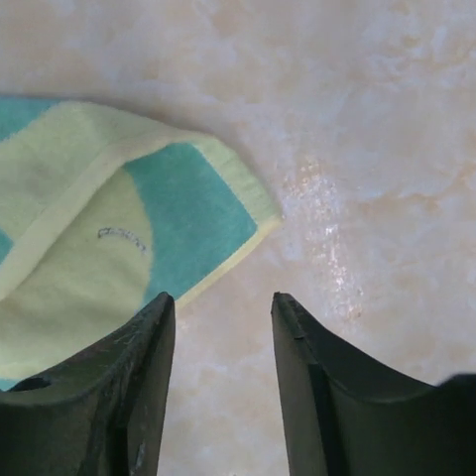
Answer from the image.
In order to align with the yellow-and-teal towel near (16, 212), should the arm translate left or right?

left

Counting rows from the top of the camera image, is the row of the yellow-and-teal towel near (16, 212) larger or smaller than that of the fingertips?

smaller

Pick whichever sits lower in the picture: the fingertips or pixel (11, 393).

pixel (11, 393)

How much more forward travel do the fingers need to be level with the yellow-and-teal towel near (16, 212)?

roughly 0.090 m

